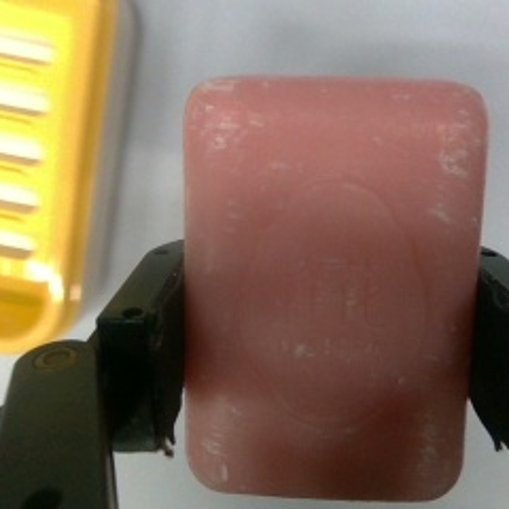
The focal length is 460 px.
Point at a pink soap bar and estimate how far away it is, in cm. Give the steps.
Position in the image: (338, 162)
Edges: (187, 286), (473, 291)
Size in the image = sqrt((473 - 187)^2 + (291 - 286)^2) = 286 px
Real size: about 4.6 cm
Depth = focal length * real size / size in the image = 460 * 4.6 / 286 = 7.4 cm
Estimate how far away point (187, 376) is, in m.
0.078
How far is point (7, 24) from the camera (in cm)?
15.5
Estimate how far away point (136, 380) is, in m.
0.067
